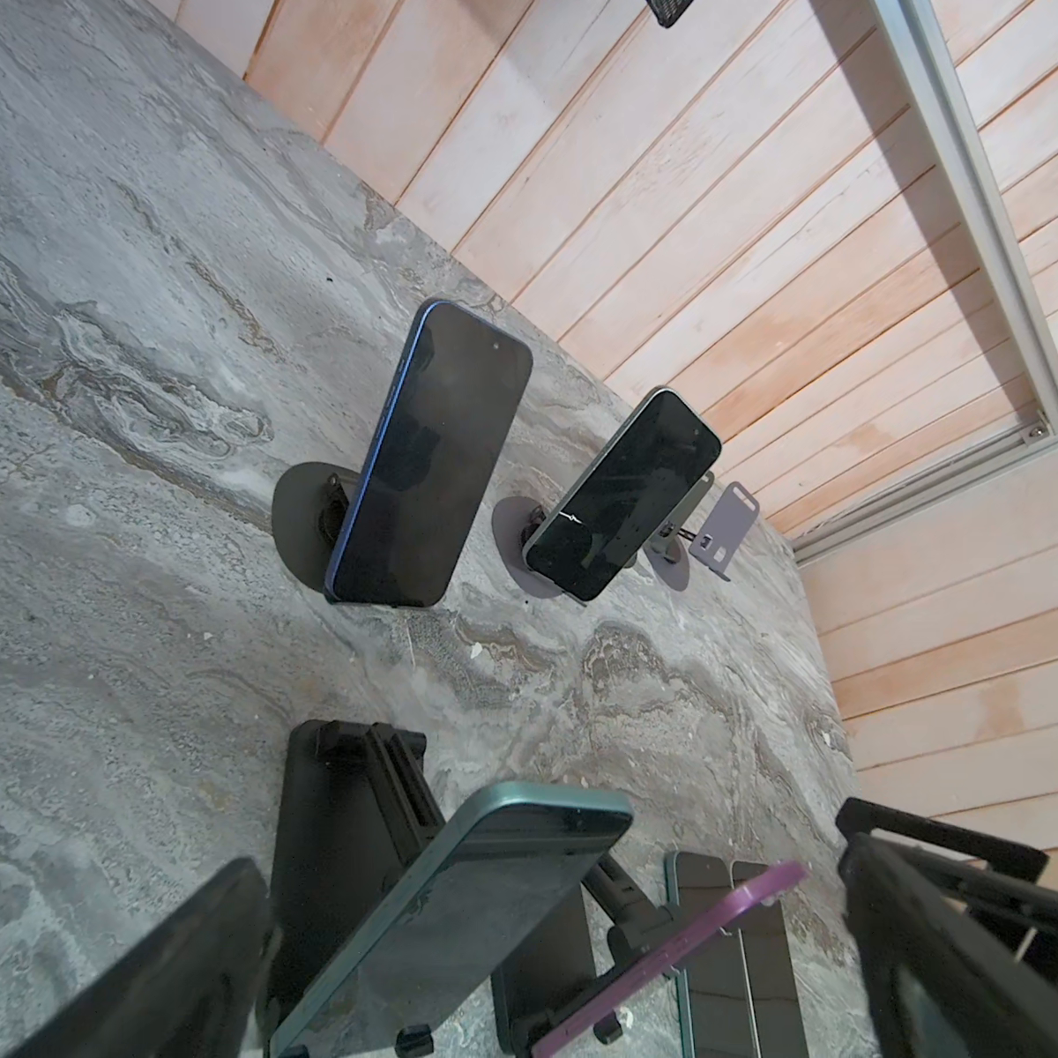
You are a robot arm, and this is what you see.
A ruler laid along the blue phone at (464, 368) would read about 5.5 inches.
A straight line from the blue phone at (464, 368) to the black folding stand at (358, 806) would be 7.9 inches long.
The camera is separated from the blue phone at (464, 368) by 11.0 inches.
